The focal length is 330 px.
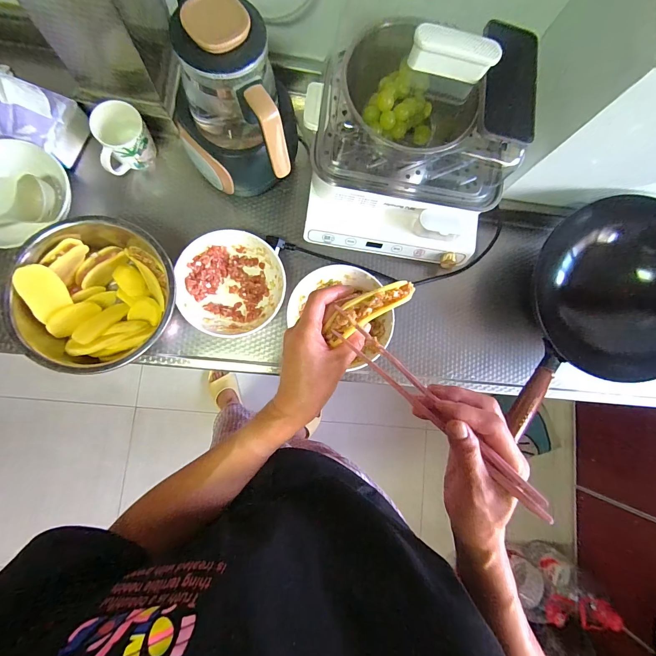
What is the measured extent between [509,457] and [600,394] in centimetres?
142.6

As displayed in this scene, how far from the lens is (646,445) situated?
1.329 meters

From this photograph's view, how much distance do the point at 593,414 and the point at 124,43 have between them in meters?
2.131

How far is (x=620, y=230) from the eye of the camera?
0.558 metres

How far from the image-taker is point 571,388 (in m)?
1.443

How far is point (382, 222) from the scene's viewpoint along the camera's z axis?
0.568 meters

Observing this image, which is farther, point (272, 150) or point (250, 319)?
point (250, 319)

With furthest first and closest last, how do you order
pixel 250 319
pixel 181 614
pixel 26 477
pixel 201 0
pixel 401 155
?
pixel 26 477, pixel 250 319, pixel 401 155, pixel 201 0, pixel 181 614

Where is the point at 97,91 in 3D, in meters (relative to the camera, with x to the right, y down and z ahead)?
(-0.400, -0.411, 0.569)

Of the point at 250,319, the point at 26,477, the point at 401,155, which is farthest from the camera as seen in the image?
the point at 26,477

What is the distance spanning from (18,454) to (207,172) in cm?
138.0

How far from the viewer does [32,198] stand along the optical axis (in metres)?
0.542

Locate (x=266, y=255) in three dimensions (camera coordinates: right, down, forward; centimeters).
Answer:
(-10.7, -12.7, 57.2)

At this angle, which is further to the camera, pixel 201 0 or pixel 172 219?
pixel 172 219

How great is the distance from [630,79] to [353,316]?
0.424m

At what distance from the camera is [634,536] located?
50.05 inches

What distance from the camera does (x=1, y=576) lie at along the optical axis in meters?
0.249

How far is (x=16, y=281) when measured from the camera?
1.498 ft

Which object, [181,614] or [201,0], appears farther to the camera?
[201,0]

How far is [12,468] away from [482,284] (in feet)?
5.551

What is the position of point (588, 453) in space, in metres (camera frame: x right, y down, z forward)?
(1.326, 0.638, 1.667)

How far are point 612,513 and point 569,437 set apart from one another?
1.048 ft

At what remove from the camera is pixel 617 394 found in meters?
1.260
